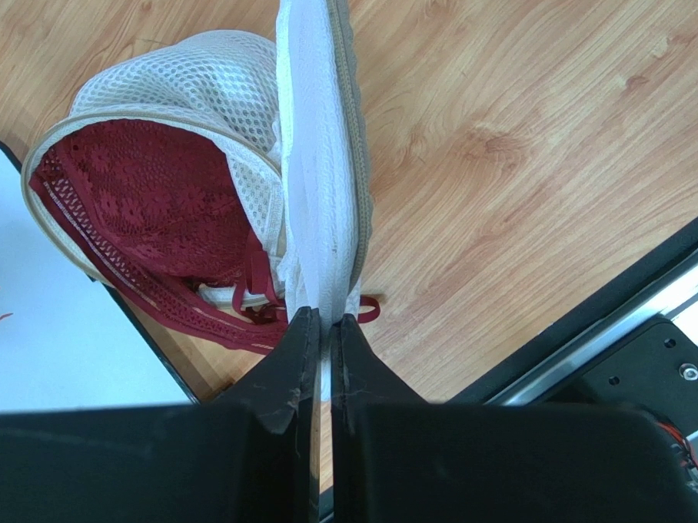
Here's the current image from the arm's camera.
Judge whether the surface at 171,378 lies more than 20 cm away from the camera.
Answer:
yes
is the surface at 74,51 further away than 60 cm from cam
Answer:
no
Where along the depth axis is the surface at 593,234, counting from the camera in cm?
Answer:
32.0 cm
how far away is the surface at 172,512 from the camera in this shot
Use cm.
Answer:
3.0 cm
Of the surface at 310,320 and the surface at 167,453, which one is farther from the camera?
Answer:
the surface at 310,320
